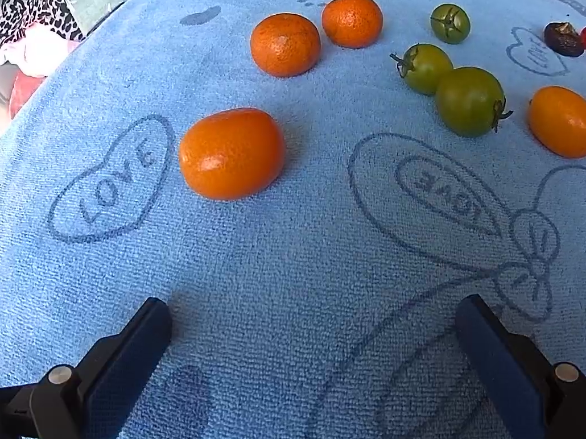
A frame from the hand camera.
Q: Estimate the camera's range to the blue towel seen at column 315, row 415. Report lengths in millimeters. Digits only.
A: 91
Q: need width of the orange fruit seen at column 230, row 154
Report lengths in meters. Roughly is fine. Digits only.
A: 0.04
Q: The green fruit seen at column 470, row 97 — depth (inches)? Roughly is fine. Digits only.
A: 6
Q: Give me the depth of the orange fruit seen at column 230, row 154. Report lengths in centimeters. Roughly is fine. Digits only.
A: 12
